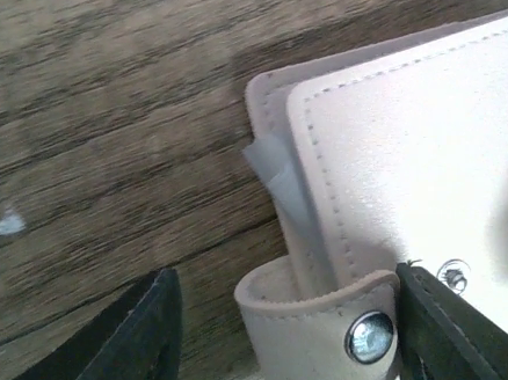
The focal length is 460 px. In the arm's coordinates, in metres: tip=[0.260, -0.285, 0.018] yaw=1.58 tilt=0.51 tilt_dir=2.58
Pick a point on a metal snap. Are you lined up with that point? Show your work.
Metal snap: pixel (370, 334)
Spot straight below the gripper: (287, 295)
Gap right in the image ≈ 0.010 m
Gap up in the image ≈ -0.001 m
Image right, in the arm's axes = (cos(yaw), sin(yaw)) = (cos(1.58), sin(1.58)) = (-0.009, 1.000)
Image up, in the arm's axes = (-sin(yaw), cos(yaw)) = (-1.000, -0.009)
Move = gap right × image right + gap up × image up = 0.010 × (-0.009, 1.000) + (-0.001) × (-1.000, -0.009) = (0.001, 0.010) m
Goal = tip + move = (0.260, -0.285) + (0.001, 0.010) = (0.261, -0.275) m
Length of the move = √(0.001² + 0.010²) = 0.010 m
Lined up (within 0.02 m)? 0.010 < 0.02, so yes
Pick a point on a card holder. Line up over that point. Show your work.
Card holder: pixel (433, 152)
Spot straight below the gripper: (287, 295)
Gap right in the image ≈ 0.029 m
Gap up in the image ≈ 0.030 m
Image right, in the arm's axes = (cos(yaw), sin(yaw)) = (cos(1.58), sin(1.58)) = (-0.009, 1.000)
Image up, in the arm's axes = (-sin(yaw), cos(yaw)) = (-1.000, -0.009)
Move = gap right × image right + gap up × image up = 0.029 × (-0.009, 1.000) + 0.030 × (-1.000, -0.009) = (-0.030, 0.029) m
Goal = tip + move = (0.260, -0.285) + (-0.030, 0.029) = (0.230, -0.256) m
Length of the move = √((-0.030)² + 0.029²) = 0.042 m
Lined up before moving (within 0.02 m)? 0.042 ≥ 0.02, so no
